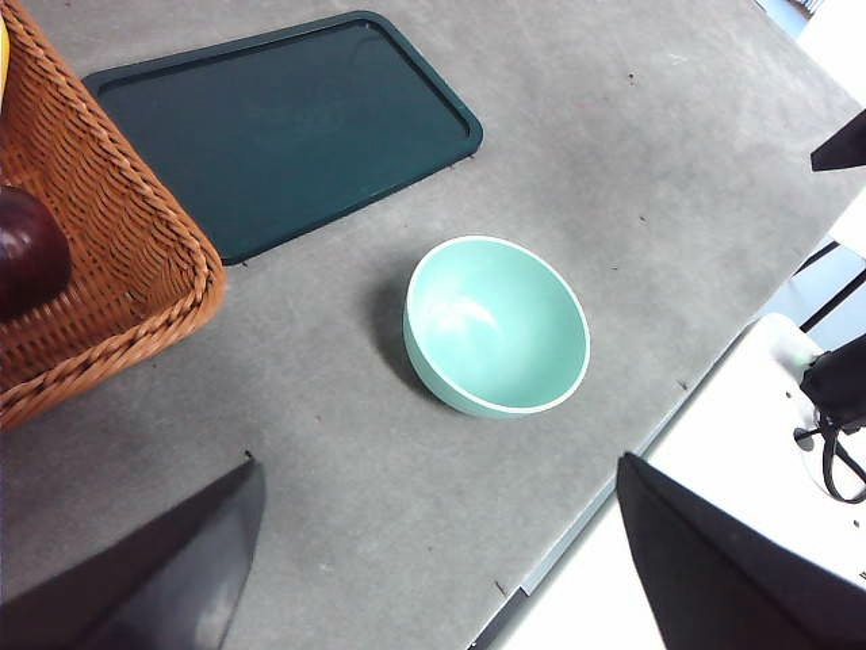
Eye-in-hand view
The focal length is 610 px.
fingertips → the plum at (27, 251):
0.256m
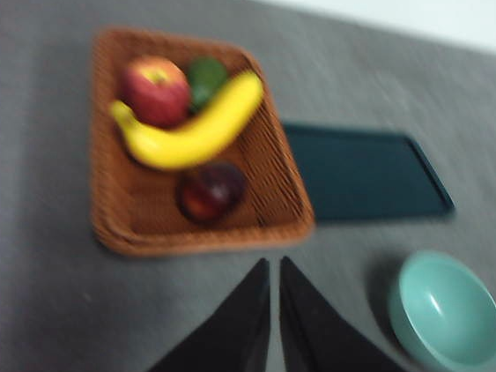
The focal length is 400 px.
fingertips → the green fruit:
0.372m
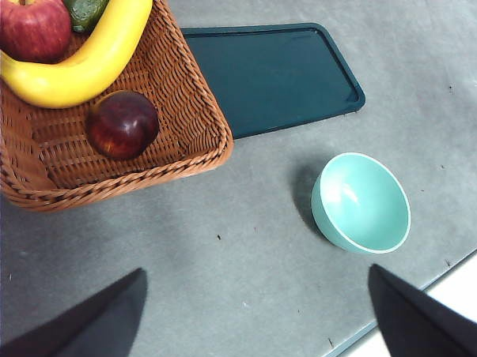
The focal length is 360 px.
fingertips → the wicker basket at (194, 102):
0.285m
